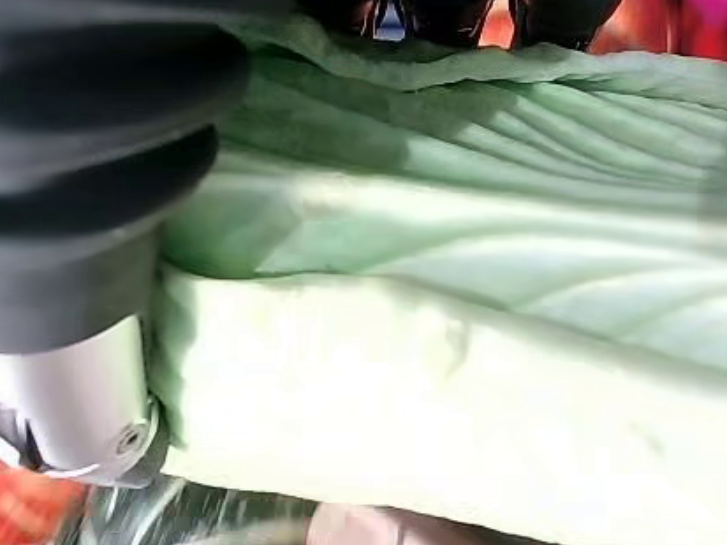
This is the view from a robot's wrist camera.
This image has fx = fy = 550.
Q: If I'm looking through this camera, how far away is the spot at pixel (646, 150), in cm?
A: 9.7
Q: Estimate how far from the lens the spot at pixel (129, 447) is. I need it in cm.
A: 8.5
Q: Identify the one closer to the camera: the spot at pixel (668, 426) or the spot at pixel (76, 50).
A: spot at pixel (76, 50)
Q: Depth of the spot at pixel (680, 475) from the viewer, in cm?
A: 8.5
